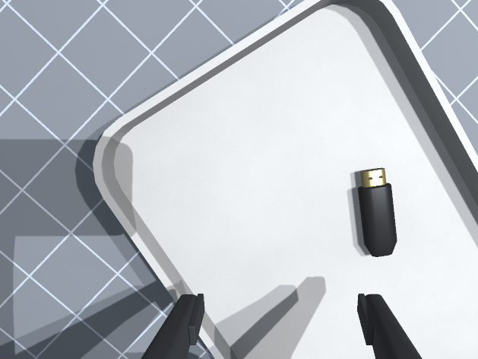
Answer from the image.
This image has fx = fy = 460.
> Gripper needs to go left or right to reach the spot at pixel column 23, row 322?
Left.
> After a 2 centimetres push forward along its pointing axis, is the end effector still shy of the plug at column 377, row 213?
Yes.
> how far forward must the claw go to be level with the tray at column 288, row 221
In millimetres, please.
~48 millimetres.
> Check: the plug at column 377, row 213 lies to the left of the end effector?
No.
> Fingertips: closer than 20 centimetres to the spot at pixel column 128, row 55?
Yes.
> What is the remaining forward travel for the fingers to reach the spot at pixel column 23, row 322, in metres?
~0.028 metres.
